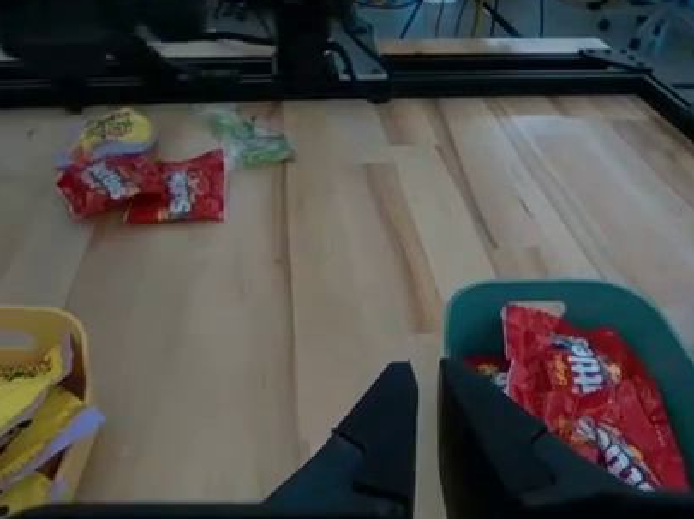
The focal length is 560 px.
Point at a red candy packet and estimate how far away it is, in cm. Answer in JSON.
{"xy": [583, 386], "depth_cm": 24.1}
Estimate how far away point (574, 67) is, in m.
0.62
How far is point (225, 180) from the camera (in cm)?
43.5
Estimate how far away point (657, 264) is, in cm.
38.4
